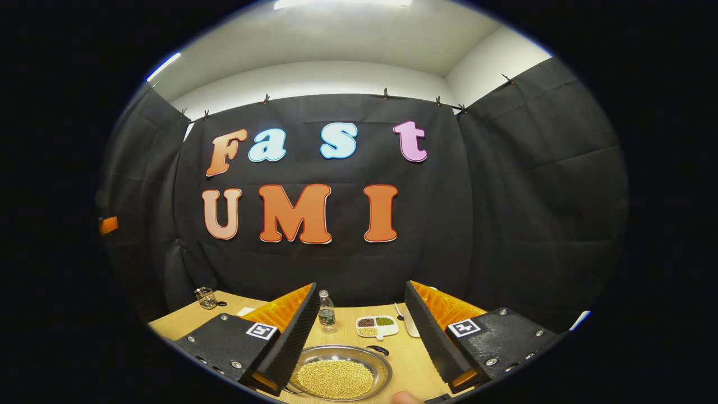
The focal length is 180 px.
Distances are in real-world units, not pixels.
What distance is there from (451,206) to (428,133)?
508 millimetres

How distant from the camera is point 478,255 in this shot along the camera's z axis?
824 mm

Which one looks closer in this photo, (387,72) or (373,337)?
(373,337)

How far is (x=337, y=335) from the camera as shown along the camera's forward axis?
510mm

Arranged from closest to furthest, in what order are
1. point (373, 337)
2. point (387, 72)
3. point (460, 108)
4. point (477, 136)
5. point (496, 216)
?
1. point (373, 337)
2. point (496, 216)
3. point (477, 136)
4. point (460, 108)
5. point (387, 72)

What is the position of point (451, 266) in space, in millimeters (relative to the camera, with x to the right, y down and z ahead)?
(524, 387, 879)

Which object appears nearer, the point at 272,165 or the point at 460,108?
the point at 272,165

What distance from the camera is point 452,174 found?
921 mm

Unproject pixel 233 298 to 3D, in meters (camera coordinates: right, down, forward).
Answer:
(-0.689, 0.563, 0.656)

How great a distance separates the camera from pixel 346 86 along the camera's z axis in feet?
3.91

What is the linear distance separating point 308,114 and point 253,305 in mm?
1212

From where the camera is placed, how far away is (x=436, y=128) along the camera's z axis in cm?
95.3

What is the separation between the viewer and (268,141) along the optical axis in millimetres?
833

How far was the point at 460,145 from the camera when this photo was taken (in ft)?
3.10

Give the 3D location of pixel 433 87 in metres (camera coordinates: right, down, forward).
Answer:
(0.784, -1.446, 1.392)

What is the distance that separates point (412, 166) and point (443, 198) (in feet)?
0.86

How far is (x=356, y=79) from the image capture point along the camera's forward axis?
1.26 meters

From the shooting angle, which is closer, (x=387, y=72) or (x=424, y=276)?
(x=424, y=276)

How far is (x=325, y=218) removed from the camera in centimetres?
82.7

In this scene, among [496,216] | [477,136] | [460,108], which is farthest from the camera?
[460,108]

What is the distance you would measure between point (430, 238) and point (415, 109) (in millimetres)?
905

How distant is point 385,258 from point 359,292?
0.24m

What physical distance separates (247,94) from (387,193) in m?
1.45
